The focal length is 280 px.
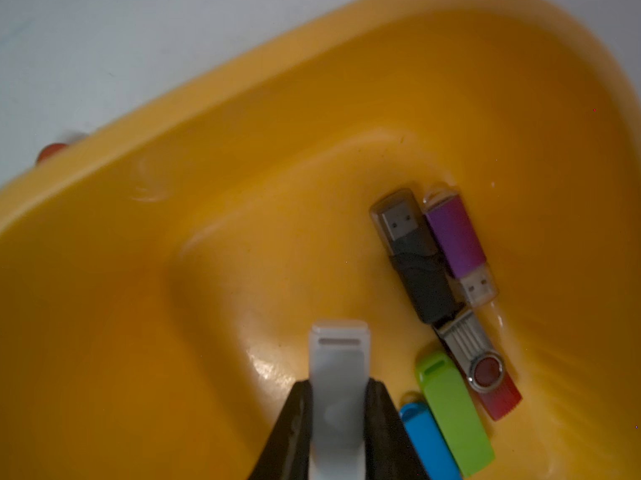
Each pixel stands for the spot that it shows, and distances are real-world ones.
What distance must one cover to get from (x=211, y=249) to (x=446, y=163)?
4.07 inches

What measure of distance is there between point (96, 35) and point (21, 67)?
1.09 inches

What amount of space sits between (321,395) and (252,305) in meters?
0.049

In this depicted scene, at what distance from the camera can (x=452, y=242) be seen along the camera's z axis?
118 millimetres

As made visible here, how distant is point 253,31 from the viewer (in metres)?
0.107

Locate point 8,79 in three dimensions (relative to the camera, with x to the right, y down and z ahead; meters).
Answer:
(-0.109, -0.053, 0.102)

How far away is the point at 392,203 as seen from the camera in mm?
114

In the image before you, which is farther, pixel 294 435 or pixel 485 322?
pixel 485 322

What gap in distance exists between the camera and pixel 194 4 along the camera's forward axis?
104 millimetres

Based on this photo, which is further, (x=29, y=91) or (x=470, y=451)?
(x=470, y=451)

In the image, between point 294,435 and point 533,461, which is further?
point 533,461

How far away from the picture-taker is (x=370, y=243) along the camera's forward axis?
4.79 inches

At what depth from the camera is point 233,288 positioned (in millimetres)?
119

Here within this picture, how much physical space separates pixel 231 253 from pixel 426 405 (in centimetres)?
10.9

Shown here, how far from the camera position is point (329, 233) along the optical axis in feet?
0.392

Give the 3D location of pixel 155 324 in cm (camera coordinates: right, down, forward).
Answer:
(-6.4, 3.0, 11.1)

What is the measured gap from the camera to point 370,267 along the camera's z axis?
12.3 cm

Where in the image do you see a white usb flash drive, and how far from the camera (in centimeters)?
(337, 356), 8.6 centimeters

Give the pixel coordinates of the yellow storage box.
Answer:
[103,290]
